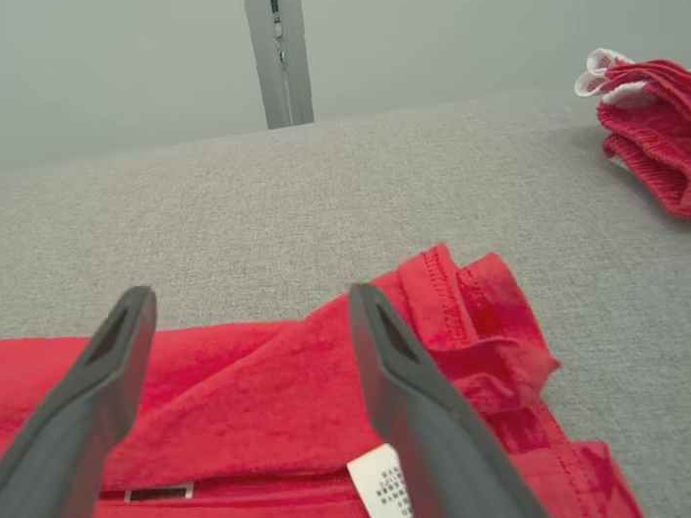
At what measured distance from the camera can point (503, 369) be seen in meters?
0.181

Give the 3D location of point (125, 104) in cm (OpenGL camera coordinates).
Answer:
(-34.3, 24.6, -71.3)

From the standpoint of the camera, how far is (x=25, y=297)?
27.2 centimetres

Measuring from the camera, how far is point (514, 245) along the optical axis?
0.283m

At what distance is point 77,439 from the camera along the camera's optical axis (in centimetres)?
6.5

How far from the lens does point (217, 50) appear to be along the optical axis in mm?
687

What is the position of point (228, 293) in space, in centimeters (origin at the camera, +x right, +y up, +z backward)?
(-6.4, -1.9, -26.4)

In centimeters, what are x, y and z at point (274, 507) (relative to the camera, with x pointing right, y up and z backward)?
(-2.5, -9.1, -17.5)

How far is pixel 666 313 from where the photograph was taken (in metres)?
0.245

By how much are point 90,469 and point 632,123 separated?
338 millimetres

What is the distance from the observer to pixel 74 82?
0.682m

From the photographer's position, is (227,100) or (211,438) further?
(227,100)

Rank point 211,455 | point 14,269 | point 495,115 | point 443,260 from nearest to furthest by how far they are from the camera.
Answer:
point 211,455 < point 443,260 < point 14,269 < point 495,115

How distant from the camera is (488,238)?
0.289m

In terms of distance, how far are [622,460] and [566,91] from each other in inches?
13.51

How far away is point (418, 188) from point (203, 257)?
146 mm

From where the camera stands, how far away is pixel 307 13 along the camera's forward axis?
67.5cm

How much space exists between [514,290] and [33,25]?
2.479ft

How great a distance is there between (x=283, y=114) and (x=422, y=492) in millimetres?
741

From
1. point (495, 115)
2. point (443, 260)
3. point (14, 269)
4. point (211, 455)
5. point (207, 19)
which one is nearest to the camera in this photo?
point (211, 455)

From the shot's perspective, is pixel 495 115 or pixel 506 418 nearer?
pixel 506 418

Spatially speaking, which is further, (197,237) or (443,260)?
(197,237)

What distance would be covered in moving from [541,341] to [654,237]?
126 mm
